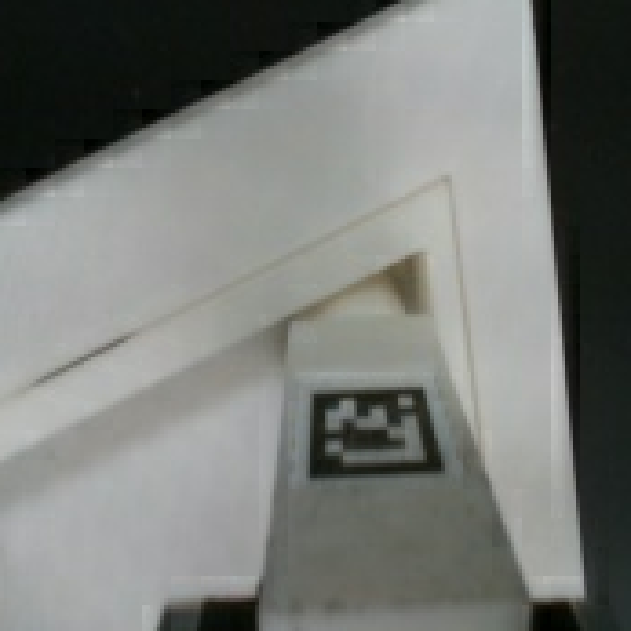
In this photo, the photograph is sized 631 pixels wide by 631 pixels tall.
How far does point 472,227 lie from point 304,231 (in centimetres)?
3.5

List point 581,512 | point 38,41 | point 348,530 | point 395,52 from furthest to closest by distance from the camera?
point 581,512 → point 38,41 → point 395,52 → point 348,530

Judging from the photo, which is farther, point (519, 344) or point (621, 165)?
point (621, 165)

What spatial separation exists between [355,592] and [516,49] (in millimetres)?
79

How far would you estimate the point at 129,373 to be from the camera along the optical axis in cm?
12.3

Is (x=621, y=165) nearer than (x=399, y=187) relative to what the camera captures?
No

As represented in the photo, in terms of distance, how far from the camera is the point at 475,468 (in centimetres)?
7.6

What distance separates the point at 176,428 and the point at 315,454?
0.265 ft

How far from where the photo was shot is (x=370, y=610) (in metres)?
0.060

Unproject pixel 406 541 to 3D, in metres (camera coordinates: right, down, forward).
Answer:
(0.011, 0.015, 0.067)

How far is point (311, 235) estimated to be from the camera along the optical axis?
0.390 feet

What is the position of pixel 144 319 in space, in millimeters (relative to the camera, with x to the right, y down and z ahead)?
(-35, 0, 121)

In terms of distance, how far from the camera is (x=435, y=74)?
0.114 m

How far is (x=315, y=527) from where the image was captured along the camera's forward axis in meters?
0.069

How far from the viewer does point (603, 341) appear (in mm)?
154

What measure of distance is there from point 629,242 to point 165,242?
0.118 m

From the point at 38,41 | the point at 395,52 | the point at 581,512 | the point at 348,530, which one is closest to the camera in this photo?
the point at 348,530

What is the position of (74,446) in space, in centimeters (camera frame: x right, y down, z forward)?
(-6.1, 1.9, 15.2)

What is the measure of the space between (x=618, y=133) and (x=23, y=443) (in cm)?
14.7

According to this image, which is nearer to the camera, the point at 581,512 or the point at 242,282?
the point at 242,282

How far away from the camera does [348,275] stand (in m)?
0.120

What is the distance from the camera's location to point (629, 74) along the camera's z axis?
0.143m

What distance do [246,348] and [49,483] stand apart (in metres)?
0.054
